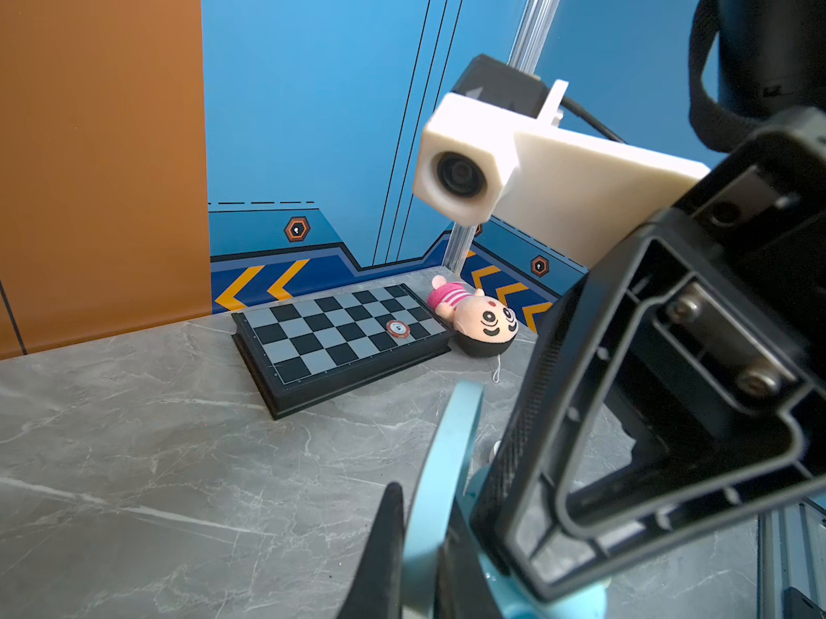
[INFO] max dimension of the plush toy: 16.9 cm
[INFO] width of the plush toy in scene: 8.7 cm
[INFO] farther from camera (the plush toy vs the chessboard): The plush toy
